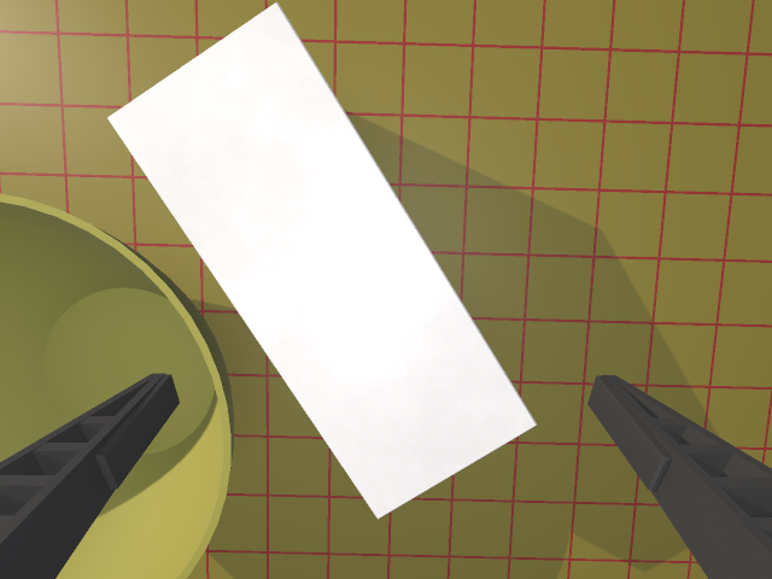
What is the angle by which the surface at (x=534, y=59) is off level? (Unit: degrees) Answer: 0
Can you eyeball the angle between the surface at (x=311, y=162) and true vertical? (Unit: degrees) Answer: 90
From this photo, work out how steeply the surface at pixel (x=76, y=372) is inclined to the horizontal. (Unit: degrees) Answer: 0
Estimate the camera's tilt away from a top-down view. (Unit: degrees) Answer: 5
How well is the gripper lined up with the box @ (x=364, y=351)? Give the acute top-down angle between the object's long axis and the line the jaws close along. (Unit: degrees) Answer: 58
